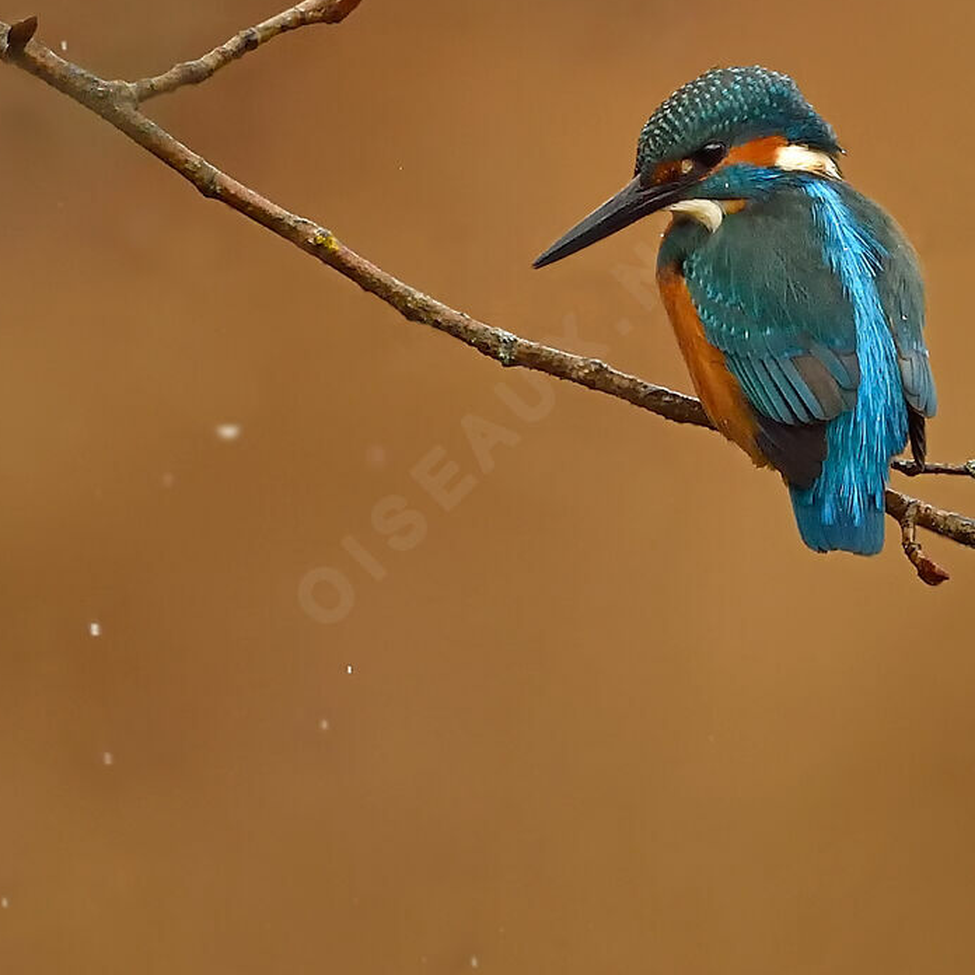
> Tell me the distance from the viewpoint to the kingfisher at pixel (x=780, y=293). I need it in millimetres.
Depth: 551 mm.
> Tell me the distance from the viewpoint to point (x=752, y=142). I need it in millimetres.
Depth: 572 mm.
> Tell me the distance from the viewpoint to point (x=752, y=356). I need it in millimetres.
Depth: 545 mm.
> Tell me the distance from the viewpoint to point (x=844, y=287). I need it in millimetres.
Depth: 551 mm.
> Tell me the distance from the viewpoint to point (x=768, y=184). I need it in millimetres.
Depth: 571 mm.
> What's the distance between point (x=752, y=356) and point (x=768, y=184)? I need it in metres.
Close to 0.05 m.
